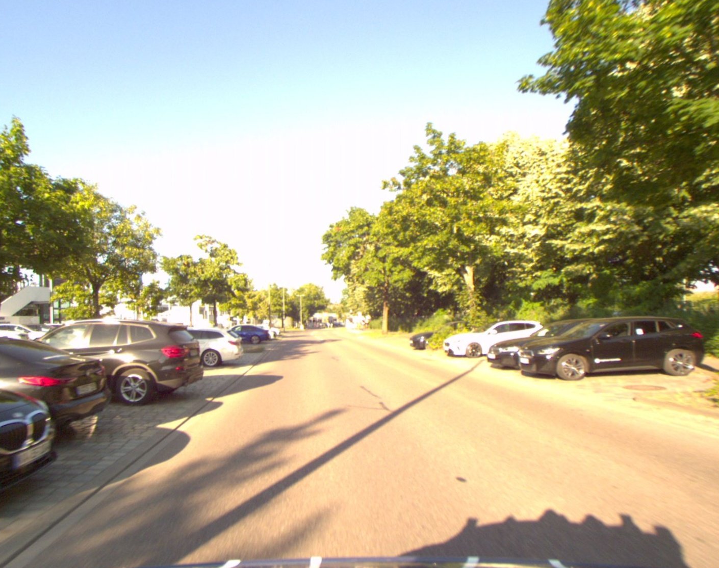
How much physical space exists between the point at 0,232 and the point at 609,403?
16.5 metres

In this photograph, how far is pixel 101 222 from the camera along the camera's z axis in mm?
21280

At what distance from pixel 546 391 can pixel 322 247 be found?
41.5 m

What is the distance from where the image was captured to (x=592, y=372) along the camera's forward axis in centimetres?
1199

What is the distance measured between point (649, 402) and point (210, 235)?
22.5 meters

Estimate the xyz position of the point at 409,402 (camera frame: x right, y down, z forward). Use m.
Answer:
(0.98, 2.42, 9.42)

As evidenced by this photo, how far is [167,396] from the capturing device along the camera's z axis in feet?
27.3

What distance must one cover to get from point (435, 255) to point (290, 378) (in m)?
12.9

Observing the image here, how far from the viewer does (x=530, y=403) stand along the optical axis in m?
9.56

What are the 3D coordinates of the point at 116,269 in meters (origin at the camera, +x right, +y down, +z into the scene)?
(-11.55, -0.69, 21.07)

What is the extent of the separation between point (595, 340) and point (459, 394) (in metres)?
4.16

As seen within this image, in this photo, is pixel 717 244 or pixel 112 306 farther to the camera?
pixel 112 306

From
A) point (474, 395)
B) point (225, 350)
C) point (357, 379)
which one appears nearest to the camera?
point (474, 395)

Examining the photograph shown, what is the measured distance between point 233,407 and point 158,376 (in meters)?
1.60

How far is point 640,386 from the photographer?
37.2 ft

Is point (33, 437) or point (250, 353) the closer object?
point (33, 437)

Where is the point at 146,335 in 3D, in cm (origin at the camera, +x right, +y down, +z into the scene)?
(-412, 100, 853)

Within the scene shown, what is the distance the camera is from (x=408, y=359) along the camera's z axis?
2085 cm

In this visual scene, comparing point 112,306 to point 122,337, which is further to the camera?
point 112,306

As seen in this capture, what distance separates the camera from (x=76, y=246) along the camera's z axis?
14.7 m

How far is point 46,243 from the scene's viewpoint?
43.7 feet

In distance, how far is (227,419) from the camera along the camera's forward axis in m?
7.88

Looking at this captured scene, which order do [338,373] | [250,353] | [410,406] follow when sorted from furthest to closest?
[250,353]
[338,373]
[410,406]
